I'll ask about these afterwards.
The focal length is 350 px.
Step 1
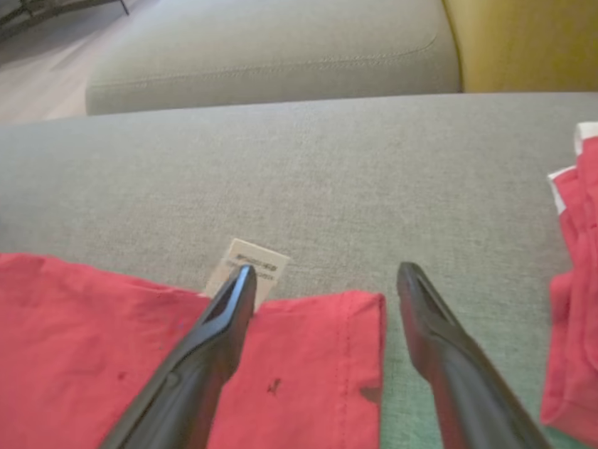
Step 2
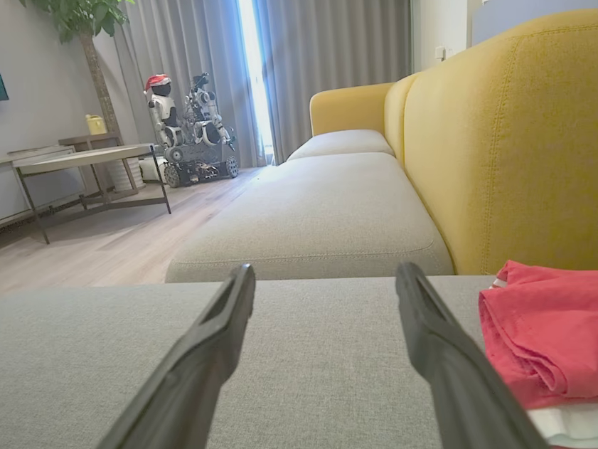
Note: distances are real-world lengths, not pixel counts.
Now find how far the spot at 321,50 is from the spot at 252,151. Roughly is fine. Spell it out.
One hundred twenty-one centimetres.
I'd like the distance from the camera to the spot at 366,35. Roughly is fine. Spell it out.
Three hundred thirty-seven centimetres.
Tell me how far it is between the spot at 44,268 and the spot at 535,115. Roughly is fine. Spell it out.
Two hundred six centimetres.
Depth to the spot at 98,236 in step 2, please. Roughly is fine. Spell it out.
Two hundred fourteen centimetres.
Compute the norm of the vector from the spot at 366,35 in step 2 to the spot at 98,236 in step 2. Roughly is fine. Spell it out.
Two hundred eighty-eight centimetres.
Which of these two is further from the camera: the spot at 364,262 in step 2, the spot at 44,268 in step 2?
The spot at 44,268 in step 2.
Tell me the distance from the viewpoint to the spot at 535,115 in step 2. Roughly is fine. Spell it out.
Forty-five centimetres.
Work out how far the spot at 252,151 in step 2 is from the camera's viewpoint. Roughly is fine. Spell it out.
Three hundred ninety centimetres.
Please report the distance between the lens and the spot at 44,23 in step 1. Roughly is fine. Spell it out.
Two hundred thirty centimetres.
